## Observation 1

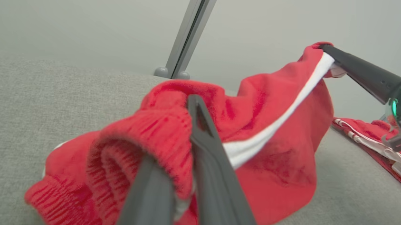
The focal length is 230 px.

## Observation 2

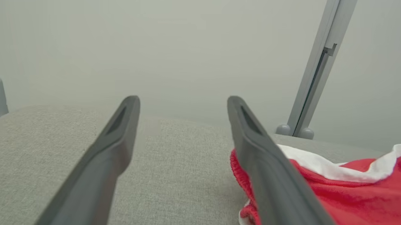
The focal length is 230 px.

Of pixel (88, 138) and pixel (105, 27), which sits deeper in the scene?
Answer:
Pixel (105, 27).
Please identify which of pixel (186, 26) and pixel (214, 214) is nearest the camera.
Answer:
Pixel (214, 214).
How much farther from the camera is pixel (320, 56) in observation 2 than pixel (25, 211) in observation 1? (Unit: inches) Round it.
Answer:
20 in.
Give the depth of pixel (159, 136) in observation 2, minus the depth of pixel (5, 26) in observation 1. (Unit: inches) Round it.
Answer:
-4 in.
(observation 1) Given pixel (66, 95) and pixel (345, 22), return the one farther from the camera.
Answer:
Pixel (345, 22).
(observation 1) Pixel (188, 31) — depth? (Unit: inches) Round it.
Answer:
25 in.
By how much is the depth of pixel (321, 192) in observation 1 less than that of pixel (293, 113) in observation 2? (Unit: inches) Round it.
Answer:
18 in.
